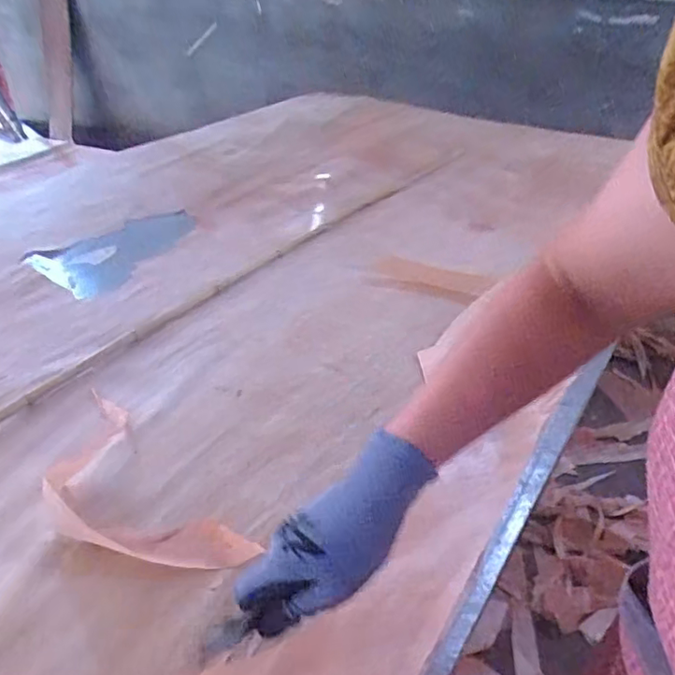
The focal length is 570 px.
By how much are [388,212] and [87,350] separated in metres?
0.662

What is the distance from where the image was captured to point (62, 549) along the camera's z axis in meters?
0.518

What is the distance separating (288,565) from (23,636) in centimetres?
24.2

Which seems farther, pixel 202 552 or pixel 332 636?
pixel 202 552

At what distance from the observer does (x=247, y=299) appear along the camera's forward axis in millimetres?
876

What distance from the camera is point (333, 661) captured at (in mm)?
445

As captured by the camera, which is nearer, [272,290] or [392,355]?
[392,355]

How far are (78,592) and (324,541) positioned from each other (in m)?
0.241

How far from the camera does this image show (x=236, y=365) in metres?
0.742

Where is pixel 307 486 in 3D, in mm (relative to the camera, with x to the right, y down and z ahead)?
(-31, 152, 582)

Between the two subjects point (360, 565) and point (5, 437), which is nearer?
point (360, 565)

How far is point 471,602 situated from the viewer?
50.6 centimetres

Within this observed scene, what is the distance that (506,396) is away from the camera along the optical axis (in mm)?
436

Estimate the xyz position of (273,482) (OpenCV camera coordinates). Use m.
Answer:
(-0.065, 0.148, 0.582)

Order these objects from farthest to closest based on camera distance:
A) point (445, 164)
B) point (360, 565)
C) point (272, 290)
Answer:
point (445, 164) → point (272, 290) → point (360, 565)

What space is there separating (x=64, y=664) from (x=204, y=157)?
3.888 ft

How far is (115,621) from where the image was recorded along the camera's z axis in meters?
0.463

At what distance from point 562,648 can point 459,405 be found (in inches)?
39.61

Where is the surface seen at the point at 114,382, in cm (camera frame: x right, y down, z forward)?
(-27.8, 5.7, 71.3)

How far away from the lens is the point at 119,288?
0.929 m

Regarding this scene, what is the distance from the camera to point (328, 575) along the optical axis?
394 mm

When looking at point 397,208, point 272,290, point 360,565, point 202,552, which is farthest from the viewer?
point 397,208

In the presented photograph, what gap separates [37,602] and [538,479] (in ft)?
1.634
